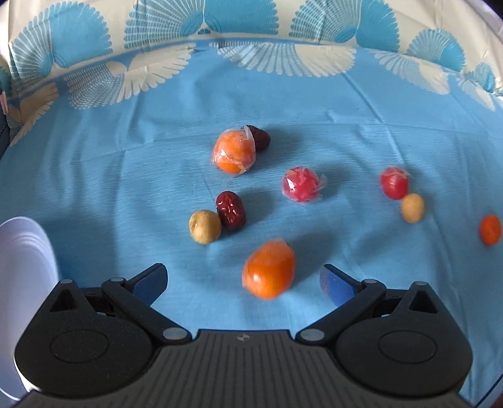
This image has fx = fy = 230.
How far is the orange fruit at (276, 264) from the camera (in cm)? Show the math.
True span ≈ 4.0 cm
Edges: (250, 291), (292, 249)
Apparent span = √((292 − 250)² + (291 − 249)²) = 59 px
Distance = focal length × true span / apparent span = 230 × 4.0 / 59 = 15.6 cm
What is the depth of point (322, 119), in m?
0.248
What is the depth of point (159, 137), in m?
0.240
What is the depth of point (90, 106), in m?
0.287
